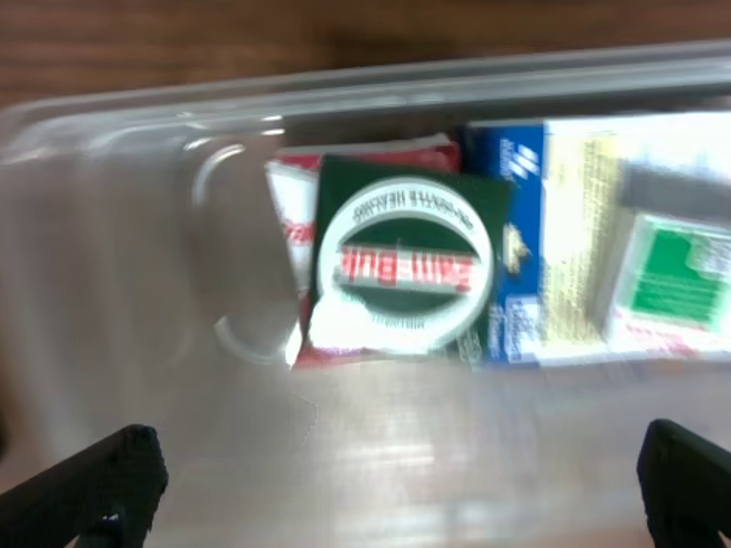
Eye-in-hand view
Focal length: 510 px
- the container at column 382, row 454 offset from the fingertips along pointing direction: 4.8 inches.
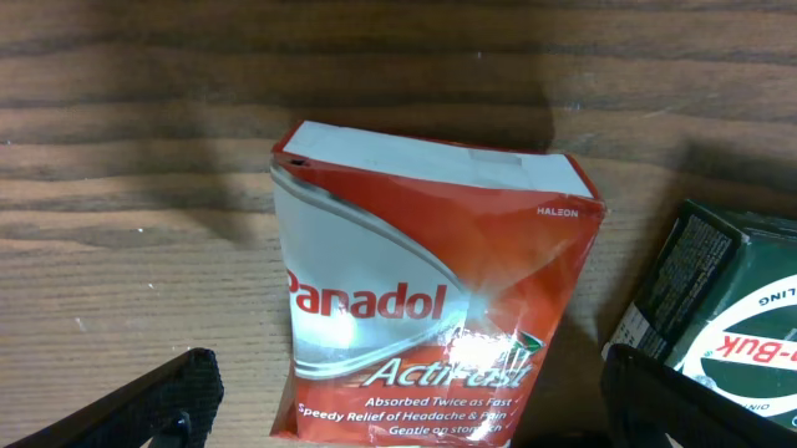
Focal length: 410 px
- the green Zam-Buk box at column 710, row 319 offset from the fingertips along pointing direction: 0.6 inches.
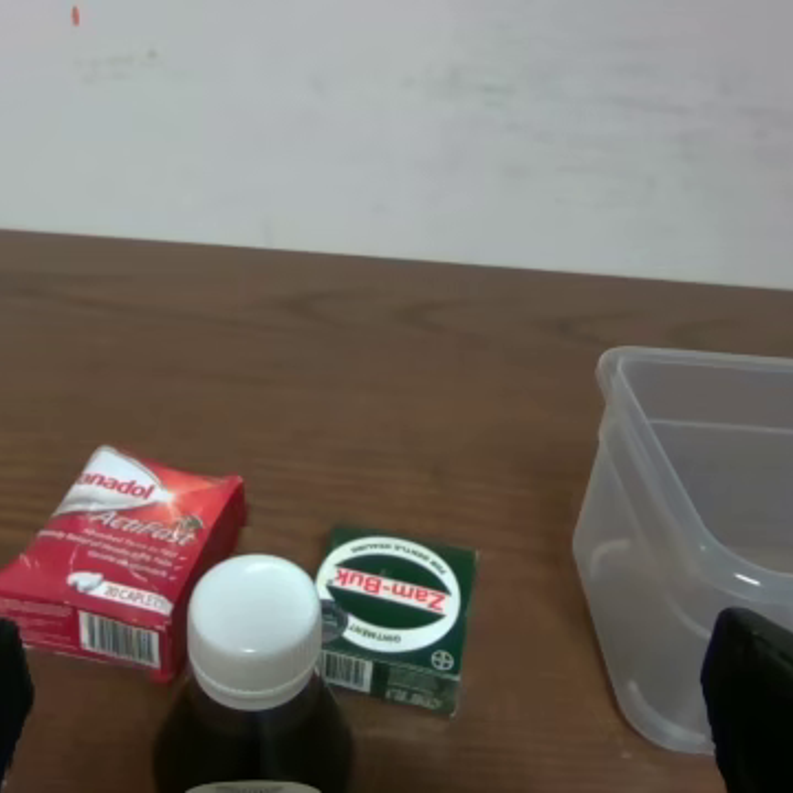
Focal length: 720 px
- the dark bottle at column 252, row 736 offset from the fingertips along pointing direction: 1.7 inches.
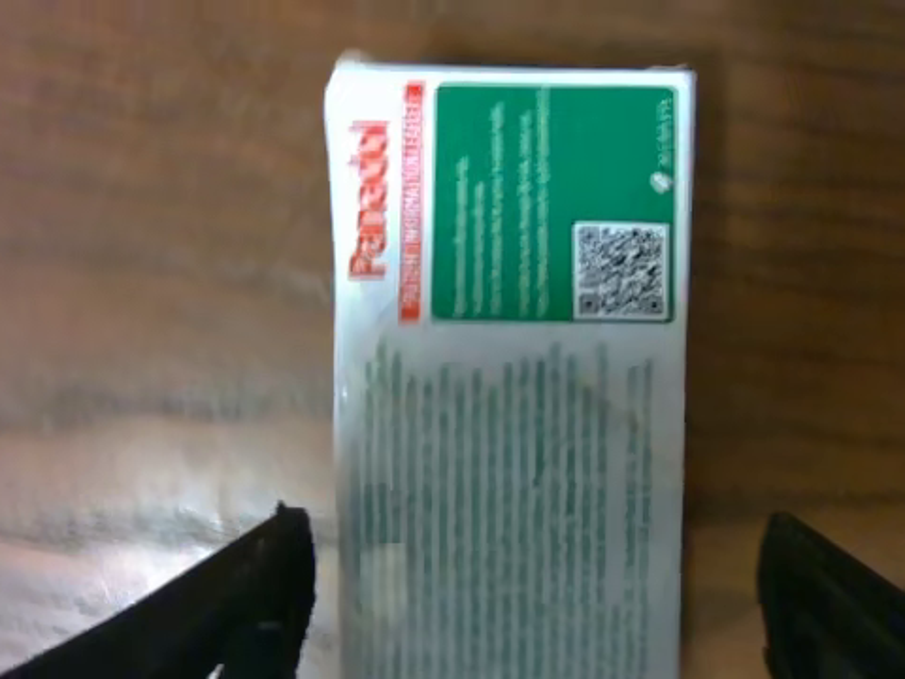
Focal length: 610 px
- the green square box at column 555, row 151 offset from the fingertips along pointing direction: 1.0 inches.
